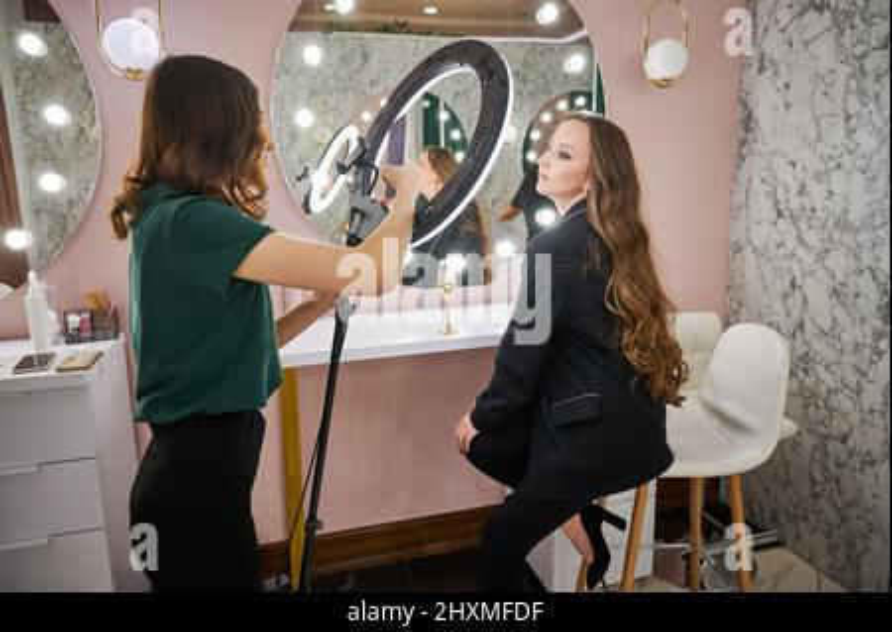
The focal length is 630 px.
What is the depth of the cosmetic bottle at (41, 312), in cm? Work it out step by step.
Opposite edges: (32, 270), (43, 352)
Physical span across the line of sight ≈ 18.2 cm
Span in the image = √((43 − 32)² + (352 − 270)²) = 83 px
Distance from the camera = focal length × physical span ÷ span in the image = 630 × 18.2 ÷ 83 = 138.1 cm
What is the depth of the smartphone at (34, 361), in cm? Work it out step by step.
Opposite edges: (14, 365), (54, 360)
Physical span across the line of sight ≈ 8.3 cm
Span in the image = √((54 − 14)² + (365 − 360)²) = 40 px
Distance from the camera = focal length × physical span ÷ span in the image = 630 × 8.3 ÷ 40 = 130.7 cm
